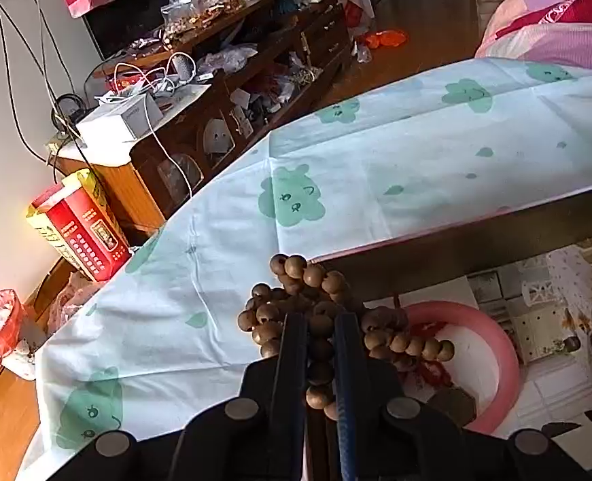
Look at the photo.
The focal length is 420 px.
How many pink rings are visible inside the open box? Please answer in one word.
One

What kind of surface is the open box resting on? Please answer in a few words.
A pale cloth with green patterns.

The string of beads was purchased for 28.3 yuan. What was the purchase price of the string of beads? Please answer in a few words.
28.3 yuan

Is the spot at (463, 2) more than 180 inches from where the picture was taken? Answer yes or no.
No

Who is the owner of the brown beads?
The photo cannot show that.

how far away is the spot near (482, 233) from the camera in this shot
7.4 inches

